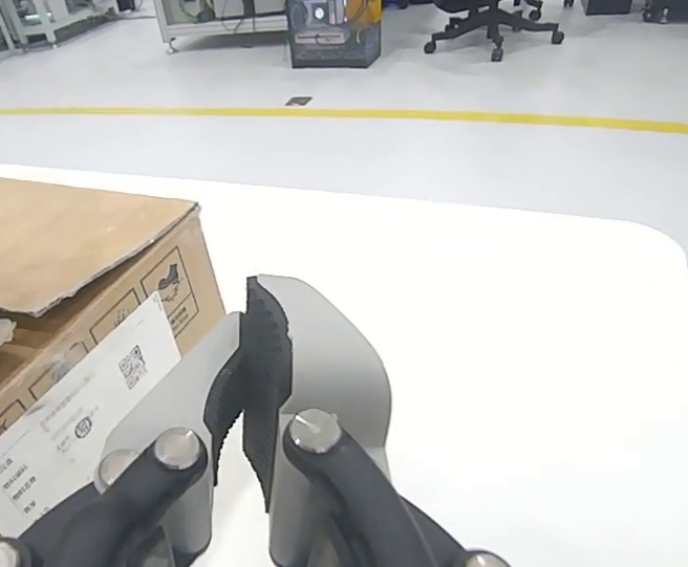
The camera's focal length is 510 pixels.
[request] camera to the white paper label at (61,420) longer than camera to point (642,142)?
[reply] no
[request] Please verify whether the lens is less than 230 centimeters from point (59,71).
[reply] no
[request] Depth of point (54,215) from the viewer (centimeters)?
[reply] The range from the camera to point (54,215) is 27.2 centimeters.
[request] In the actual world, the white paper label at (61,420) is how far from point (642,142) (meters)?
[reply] Point (642,142) lies at a distance from the white paper label at (61,420) of about 2.242 meters.
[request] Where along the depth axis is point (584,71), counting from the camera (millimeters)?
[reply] Along the camera's viewing axis, point (584,71) is 2600 millimeters out.
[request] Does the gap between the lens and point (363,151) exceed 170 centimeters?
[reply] yes
